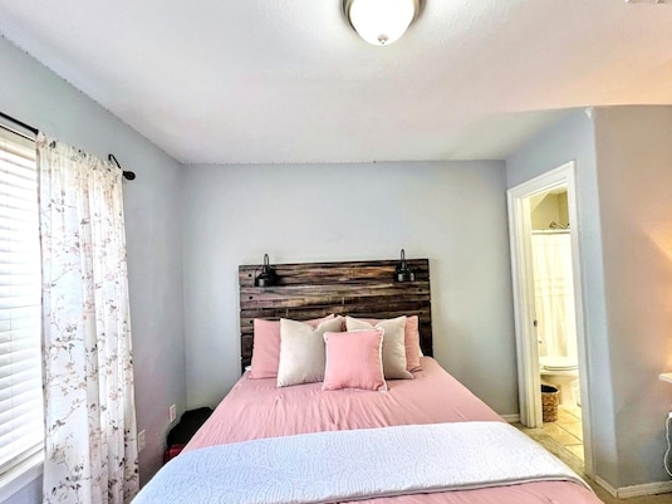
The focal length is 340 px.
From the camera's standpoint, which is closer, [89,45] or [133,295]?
[89,45]

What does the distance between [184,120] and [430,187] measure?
6.70 ft

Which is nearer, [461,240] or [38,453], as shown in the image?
[38,453]

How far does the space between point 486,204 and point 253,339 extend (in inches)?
95.3

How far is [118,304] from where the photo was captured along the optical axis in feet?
6.57

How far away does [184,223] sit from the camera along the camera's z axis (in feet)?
10.0

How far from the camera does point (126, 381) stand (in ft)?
6.55

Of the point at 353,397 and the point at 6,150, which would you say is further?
the point at 353,397

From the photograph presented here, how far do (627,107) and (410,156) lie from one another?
1.50m

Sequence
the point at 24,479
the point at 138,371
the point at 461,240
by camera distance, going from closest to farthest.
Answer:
the point at 24,479 < the point at 138,371 < the point at 461,240

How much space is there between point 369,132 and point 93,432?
7.64 feet

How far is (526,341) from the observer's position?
288cm

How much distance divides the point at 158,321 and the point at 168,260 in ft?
1.60

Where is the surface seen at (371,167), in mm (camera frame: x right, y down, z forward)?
(333, -761, 3132)

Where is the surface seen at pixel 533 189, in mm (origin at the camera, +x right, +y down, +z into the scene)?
(1602, -506, 2692)

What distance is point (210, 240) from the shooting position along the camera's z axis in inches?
121

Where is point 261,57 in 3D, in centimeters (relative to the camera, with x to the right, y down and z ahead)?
(-32, -86, 157)

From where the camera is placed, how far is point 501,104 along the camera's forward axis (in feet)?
6.72

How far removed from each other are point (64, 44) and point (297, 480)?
75.8 inches

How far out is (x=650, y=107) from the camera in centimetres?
207

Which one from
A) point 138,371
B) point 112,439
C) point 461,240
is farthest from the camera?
point 461,240

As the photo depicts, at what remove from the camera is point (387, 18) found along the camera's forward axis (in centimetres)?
121

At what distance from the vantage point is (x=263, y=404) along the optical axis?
2.04 m
